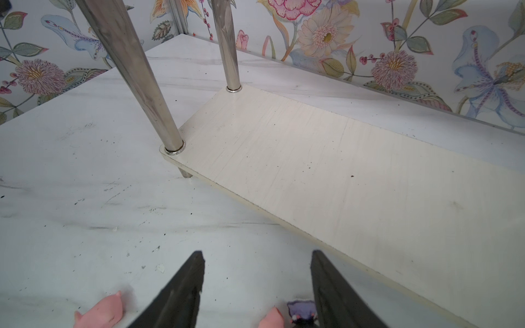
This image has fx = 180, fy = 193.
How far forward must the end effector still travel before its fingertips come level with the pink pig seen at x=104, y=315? 0.04m
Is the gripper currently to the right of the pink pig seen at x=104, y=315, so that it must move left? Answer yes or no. yes
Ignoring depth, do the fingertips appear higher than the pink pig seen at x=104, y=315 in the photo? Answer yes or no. yes
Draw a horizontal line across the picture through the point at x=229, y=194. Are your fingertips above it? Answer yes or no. no
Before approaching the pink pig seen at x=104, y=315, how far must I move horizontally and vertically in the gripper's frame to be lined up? left 0.16m / down 0.14m
